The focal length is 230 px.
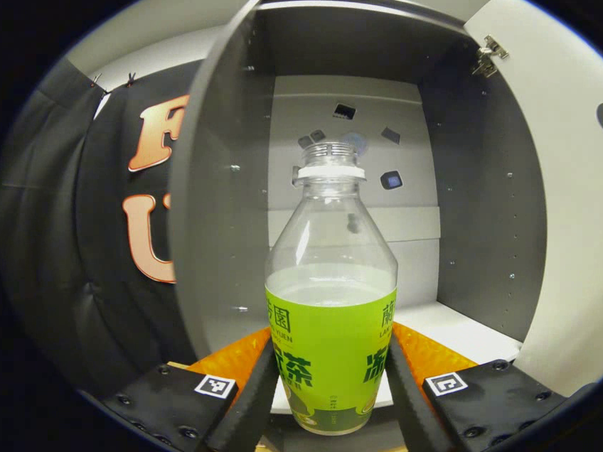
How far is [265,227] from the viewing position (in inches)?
15.73

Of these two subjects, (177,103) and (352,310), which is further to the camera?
(177,103)

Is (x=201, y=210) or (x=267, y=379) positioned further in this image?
(x=201, y=210)

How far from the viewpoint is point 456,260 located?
349mm

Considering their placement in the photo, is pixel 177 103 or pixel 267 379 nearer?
pixel 267 379

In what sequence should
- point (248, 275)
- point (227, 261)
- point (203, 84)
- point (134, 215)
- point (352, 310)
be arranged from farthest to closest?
point (134, 215) > point (248, 275) > point (227, 261) > point (203, 84) > point (352, 310)

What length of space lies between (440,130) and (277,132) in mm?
344

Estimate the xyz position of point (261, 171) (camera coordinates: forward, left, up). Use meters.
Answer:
(0.375, 0.070, 0.105)

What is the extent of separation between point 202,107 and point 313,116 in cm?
35.1

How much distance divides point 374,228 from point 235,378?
0.345 ft

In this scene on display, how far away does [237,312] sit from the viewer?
215mm

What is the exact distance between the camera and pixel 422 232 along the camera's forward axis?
0.401 m

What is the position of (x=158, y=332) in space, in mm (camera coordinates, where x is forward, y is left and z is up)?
(616, 535, -435)

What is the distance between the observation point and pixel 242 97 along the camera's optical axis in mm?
236

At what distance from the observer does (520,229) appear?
19.2 centimetres

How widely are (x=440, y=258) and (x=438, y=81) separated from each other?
43.7 centimetres

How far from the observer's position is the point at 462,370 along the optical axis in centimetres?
5.6

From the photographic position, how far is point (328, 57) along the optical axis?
361mm

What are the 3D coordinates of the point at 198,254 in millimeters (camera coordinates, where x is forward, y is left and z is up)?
(154, 76, -23)

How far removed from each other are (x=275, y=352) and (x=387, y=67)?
1.956ft

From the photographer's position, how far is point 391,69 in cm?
37.7

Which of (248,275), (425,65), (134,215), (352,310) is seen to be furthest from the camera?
(134,215)

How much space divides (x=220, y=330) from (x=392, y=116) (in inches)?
20.99
